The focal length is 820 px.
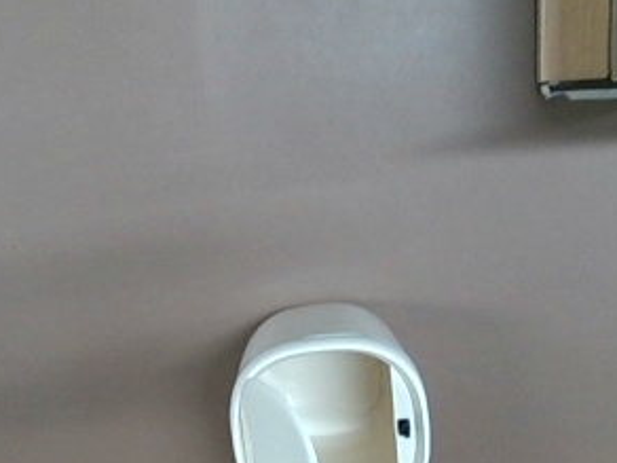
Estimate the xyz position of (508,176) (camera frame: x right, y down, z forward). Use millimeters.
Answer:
(155, -42, 659)

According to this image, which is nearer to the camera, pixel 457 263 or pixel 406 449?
pixel 406 449

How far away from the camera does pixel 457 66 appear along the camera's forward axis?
25.41 inches

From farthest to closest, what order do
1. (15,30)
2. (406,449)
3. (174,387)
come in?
1. (174,387)
2. (15,30)
3. (406,449)

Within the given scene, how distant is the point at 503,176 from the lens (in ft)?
2.163

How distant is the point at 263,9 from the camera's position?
2.082 feet

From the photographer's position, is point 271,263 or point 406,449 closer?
point 406,449

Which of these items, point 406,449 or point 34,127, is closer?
point 406,449

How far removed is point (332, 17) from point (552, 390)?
1.149 ft

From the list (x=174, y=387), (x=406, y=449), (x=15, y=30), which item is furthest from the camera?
(x=174, y=387)

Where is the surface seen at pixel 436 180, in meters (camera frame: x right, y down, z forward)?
(0.099, -0.039, 0.658)

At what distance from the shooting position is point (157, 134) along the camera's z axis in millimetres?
646

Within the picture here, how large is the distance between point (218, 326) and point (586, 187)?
31.2 centimetres

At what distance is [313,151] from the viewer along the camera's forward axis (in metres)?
0.652

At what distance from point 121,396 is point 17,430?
0.098 metres

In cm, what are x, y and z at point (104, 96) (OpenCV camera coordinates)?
(-16.2, -10.7, 64.1)

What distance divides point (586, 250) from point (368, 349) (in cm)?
23.0

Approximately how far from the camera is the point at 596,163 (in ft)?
2.163

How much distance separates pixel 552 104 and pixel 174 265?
12.67 inches

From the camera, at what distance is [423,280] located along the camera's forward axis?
0.670 m

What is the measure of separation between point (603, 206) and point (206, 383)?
13.78 inches

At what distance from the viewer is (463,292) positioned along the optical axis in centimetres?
67.2

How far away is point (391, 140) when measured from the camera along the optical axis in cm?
65.2
